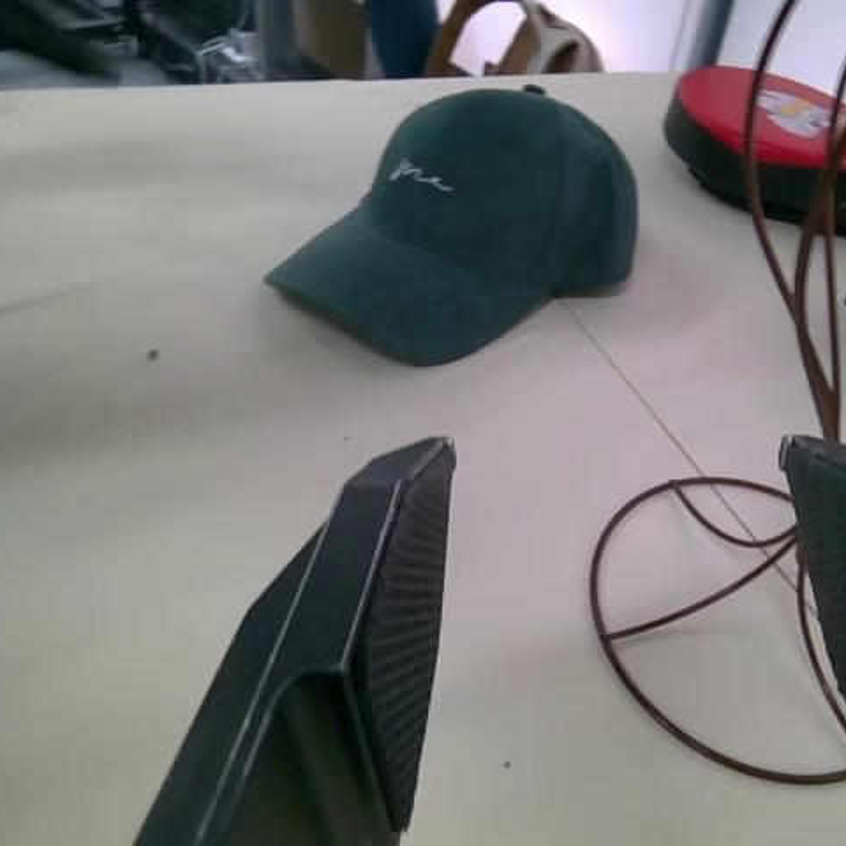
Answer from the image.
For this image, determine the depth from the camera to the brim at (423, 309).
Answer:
It's roughly 43.9 cm from the lens.
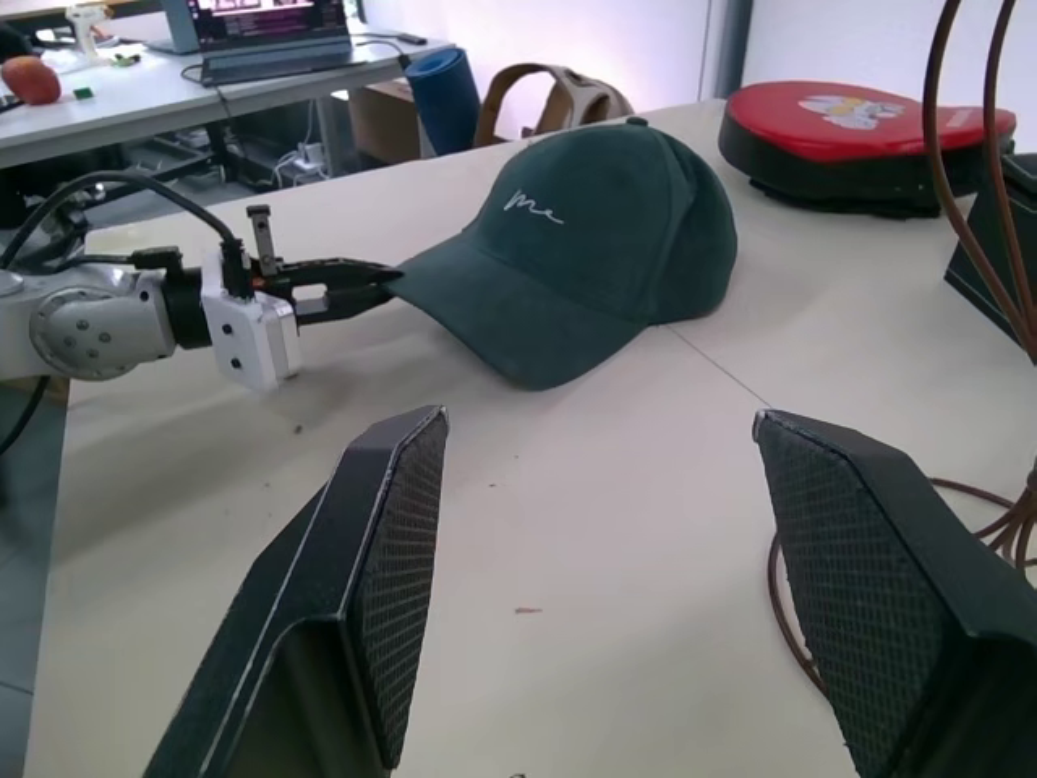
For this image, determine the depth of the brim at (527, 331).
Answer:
It's roughly 43.0 cm from the lens.
